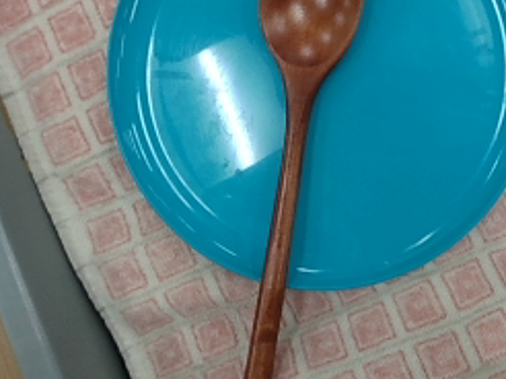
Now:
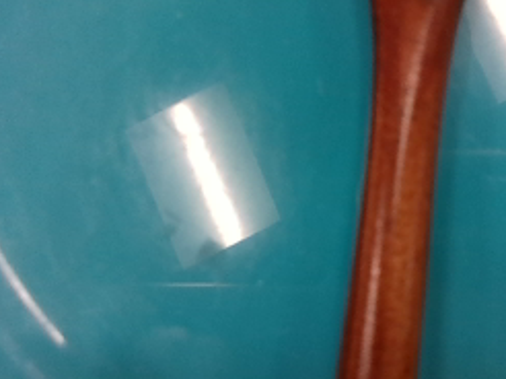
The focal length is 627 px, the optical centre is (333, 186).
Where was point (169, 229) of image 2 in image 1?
[226, 164]
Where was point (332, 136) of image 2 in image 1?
[276, 137]
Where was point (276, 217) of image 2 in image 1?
[259, 162]
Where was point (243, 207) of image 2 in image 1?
[249, 158]
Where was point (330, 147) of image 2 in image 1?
[276, 141]
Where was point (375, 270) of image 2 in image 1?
[285, 179]
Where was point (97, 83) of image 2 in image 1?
[203, 117]
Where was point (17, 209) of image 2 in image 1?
[179, 156]
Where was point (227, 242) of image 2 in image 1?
[243, 169]
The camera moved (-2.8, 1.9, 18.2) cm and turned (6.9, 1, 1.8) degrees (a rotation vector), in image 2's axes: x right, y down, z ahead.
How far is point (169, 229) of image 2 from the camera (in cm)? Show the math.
In image 1: (226, 164)
Lens distortion: small
With the camera's turn undone = (226, 164) rotated by (-6.9, -1, -1.8) degrees = (215, 243)
Shift in x = 215 - 169 = 46 px
Pixels from centre = 215 - 333 = -118 px
Depth = (focal length * move right - pixels from centre * move ahead) / shift = (627 * (-2.8) - (-118) * 18.2) / 46 = (-1755.6 - (-2147.6)) / 46 = 392 / 46 = 8.5 cm
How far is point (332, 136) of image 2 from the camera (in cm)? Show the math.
In image 1: (276, 137)
Lens distortion: small
With the camera's turn undone = (276, 137) rotated by (-6.9, -1, -1.8) degrees = (265, 215)
Shift in y = 215 - 136 = 79 px
Pixels from centre = 215 - 186 = 29 px
Depth = (focal length * move down - pixels from centre * move ahead) / shift = (627 * 1.9 - 29 * 18.2) / 79 = (1191.3 - 527.8) / 79 = 663.5 / 79 = 8.4 cm
